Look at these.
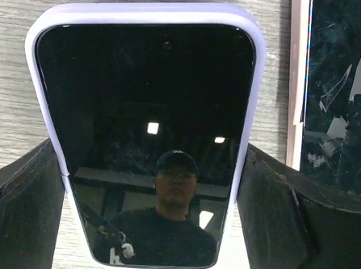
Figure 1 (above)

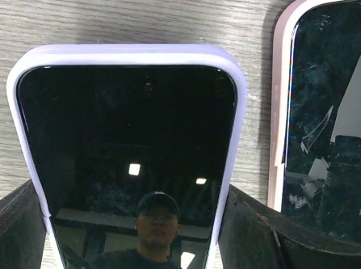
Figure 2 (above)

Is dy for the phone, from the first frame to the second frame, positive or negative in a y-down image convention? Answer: positive
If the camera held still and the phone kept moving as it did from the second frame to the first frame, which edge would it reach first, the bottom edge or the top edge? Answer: the top edge
